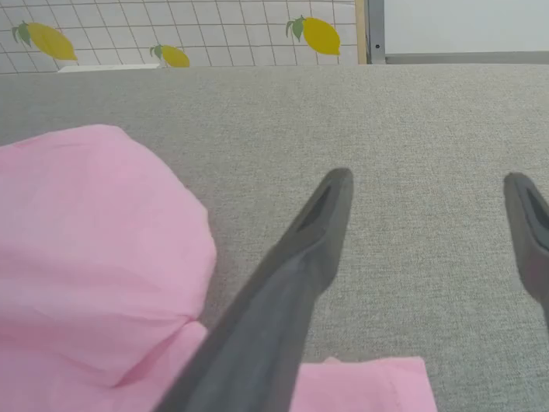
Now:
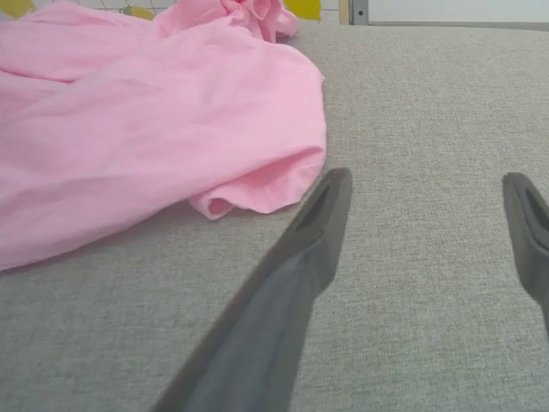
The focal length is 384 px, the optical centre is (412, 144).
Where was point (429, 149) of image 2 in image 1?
[450, 186]
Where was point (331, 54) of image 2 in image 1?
[355, 95]
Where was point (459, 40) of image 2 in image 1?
[475, 77]
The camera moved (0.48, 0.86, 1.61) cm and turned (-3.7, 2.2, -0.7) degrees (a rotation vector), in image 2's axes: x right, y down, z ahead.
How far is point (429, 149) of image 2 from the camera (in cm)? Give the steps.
Same point in image 1: (450, 186)
Lens distortion: small
Corrected for the turn = (450, 186) rotated by (3.7, -2.2, 0.7) degrees = (435, 161)
Disparity in y = 161 - 149 = 12 px
Pixels from centre = 161 - 144 = 17 px
Depth = (focal length * move down - pixels from centre * move ahead) / disparity = (384 * 0.86 - 17 * 1.61) / 12 = (330.24 - 27.37) / 12 = 302.87 / 12 = 25.2 cm
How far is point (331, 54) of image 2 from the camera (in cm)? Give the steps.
Same point in image 1: (355, 95)
Lens distortion: small
Corrected for the turn = (355, 95) rotated by (3.7, -2.2, 0.7) degrees = (340, 68)
Disparity in y = 68 - 54 = 14 px
Pixels from centre = 68 - 144 = -76 px
Depth = (focal length * move down - pixels from centre * move ahead) / disparity = (384 * 0.86 - (-76) * 1.61) / 14 = (330.24 - (-122.36)) / 14 = 452.6 / 14 = 32.3 cm
